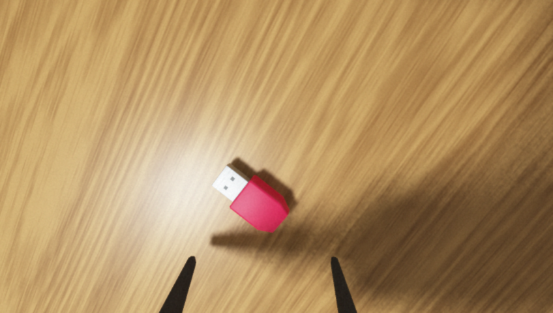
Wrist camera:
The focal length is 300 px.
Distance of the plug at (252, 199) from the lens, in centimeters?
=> About 12.6 centimeters.
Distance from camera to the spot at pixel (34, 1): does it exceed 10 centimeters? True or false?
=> True.
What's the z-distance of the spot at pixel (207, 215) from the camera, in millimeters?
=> About 141 millimeters.
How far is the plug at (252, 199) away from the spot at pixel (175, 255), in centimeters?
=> About 5.6 centimeters.
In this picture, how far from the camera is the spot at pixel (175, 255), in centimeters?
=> About 14.8 centimeters.
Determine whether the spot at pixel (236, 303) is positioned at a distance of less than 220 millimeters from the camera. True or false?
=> True.
